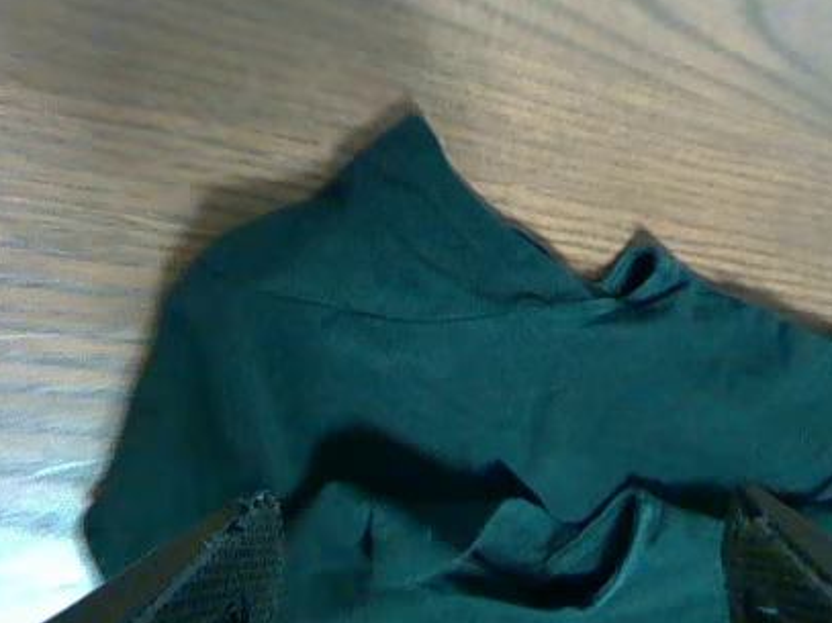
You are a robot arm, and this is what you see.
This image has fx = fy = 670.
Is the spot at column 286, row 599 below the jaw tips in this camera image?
Yes.

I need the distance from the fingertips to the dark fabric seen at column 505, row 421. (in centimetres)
It's 15.1 cm.

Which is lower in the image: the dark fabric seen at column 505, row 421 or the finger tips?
In the image, the finger tips appear lower than the dark fabric seen at column 505, row 421.

